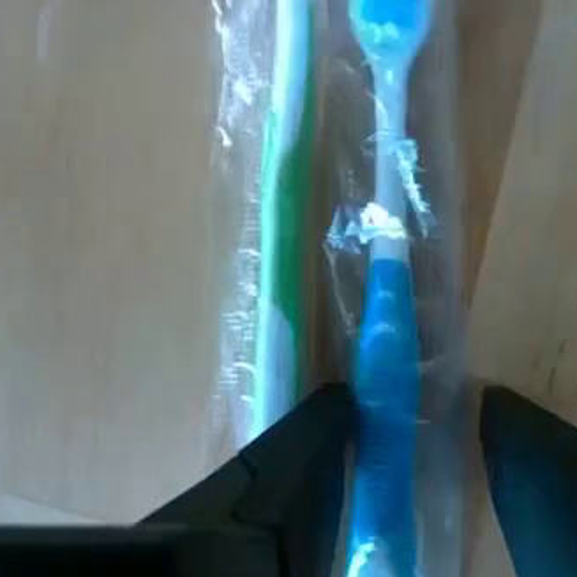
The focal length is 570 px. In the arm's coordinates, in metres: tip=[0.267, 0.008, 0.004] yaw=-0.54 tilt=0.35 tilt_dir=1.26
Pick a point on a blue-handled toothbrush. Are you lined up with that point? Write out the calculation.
Blue-handled toothbrush: at (387, 336)
Going straight down, the gripper lands at: (416, 421)
Gap right in the picture ~ -0.005 m
Gap up in the picture ~ 0.017 m
Picture right, in the arm's axes = (cos(yaw), sin(yaw)) = (cos(-0.54), sin(-0.54)) = (0.858, -0.514)
Picture up, in the arm's axes = (-sin(yaw), cos(yaw)) = (0.514, 0.858)
Move = gap right * picture right + gap up * picture up = -0.005 * (0.858, -0.514) + 0.017 * (0.514, 0.858) = (0.004, 0.017) m
New position = tip + move = (0.267, 0.008) + (0.004, 0.017) = (0.271, 0.025) m
Distance to move = sqrt(0.004**2 + 0.017**2) = 0.017 m
Lined up (within 0.02 m)? 0.017 < 0.02, so yes
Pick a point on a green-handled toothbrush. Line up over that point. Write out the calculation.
Green-handled toothbrush: at (281, 212)
Going straight down, the gripper lands at: (416, 421)
Gap right in the picture ~ -0.024 m
Gap up in the picture ~ 0.038 m
Picture right, in the arm's axes = (cos(yaw), sin(yaw)) = (cos(-0.54), sin(-0.54)) = (0.858, -0.514)
Picture up, in the arm's axes = (-sin(yaw), cos(yaw)) = (0.514, 0.858)
Move = gap right * picture right + gap up * picture up = -0.024 * (0.858, -0.514) + 0.038 * (0.514, 0.858) = (-0.001, 0.045) m
New position = tip + move = (0.267, 0.008) + (-0.001, 0.045) = (0.266, 0.053) m
Distance to move = sqrt((-0.001)**2 + 0.045**2) = 0.045 m
Lined up before the move (within 0.02 m)? 0.045 >= 0.02, so no
